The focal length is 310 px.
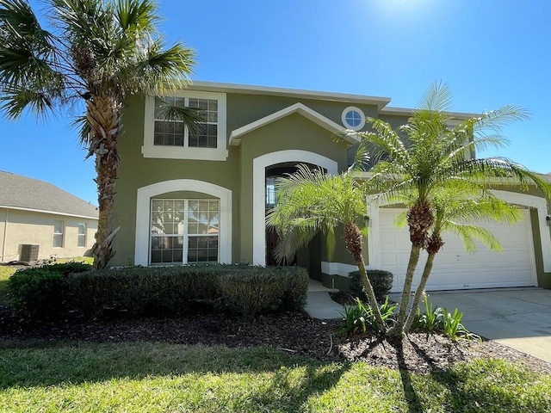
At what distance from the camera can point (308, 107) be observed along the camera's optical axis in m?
11.4

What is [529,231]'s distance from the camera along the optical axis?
11391 mm

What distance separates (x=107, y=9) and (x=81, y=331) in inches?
315

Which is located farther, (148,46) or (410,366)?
(148,46)

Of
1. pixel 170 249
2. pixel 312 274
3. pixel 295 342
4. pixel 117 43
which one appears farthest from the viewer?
pixel 312 274

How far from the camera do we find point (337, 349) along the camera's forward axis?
5.34m

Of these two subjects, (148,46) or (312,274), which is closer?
(148,46)

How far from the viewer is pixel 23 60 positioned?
294 inches

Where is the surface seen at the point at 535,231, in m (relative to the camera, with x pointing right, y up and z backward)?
(9.39, -0.92, -11.27)

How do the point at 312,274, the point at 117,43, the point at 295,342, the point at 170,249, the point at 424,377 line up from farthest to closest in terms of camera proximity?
the point at 312,274, the point at 170,249, the point at 117,43, the point at 295,342, the point at 424,377

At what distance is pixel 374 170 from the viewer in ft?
19.1

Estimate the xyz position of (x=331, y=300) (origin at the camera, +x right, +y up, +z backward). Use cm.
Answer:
(169, -282, -931)

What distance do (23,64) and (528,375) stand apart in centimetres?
1170

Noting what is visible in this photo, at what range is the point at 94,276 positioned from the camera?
22.9ft

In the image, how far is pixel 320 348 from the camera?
17.8ft

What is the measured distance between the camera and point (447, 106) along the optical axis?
543 cm

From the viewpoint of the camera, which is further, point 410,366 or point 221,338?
point 221,338

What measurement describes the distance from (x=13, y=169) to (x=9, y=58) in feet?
69.6

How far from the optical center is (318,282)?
486 inches

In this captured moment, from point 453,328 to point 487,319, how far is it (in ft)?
8.01

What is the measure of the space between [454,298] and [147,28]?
1202 cm

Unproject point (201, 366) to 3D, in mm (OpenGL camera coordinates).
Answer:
(-1100, -2358, -4598)

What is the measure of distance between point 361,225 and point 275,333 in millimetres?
3348
